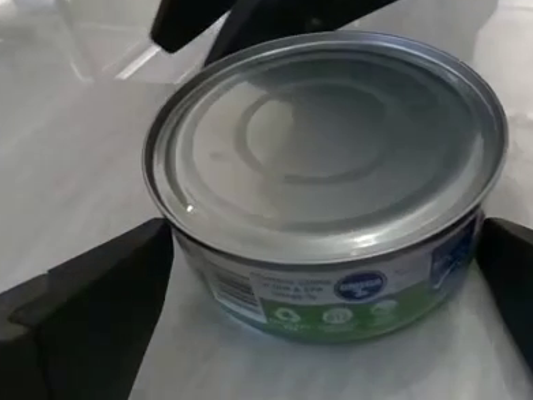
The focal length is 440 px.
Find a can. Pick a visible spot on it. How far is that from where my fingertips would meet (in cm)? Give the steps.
Where the fingertips would meet: pixel (329, 236), depth ≈ 11.0 cm
Can: pixel (326, 153), depth ≈ 9.4 cm
Ahead = object depth − fingertip depth = 9.4 − 11.0 = -1.6 cm
Right of the fingertips ≈ -0.2 cm
Down from the fingertips ≈ -2.0 cm
Total distance = √(ahead² + right² + down²) = √((-1.6)² + (-0.2)² + (-2.0)²) = 2.6 cm
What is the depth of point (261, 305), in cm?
8.9
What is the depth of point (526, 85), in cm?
15.7
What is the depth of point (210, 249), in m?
0.082
